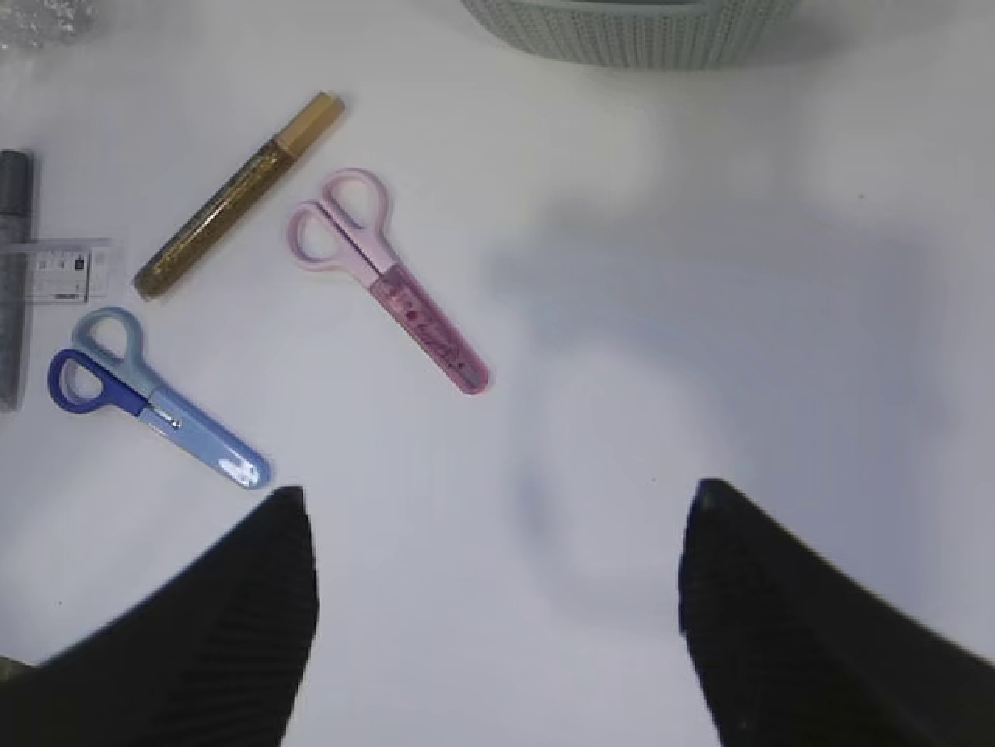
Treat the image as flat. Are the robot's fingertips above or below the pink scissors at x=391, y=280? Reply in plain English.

In the image, the robot's fingertips are below the pink scissors at x=391, y=280.

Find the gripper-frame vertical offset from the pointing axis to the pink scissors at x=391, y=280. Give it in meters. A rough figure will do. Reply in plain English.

It's 0.04m down.

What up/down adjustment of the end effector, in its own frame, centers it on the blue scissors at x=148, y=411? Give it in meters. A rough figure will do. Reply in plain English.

Shift 0.11m down.

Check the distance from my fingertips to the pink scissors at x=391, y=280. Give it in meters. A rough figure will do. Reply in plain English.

It's 0.24m.

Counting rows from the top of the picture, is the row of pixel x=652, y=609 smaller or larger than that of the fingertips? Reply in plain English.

The row number is larger for pixel x=652, y=609.

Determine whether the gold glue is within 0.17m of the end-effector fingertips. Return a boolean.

False

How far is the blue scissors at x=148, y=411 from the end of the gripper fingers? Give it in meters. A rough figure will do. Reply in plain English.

roughly 0.29m

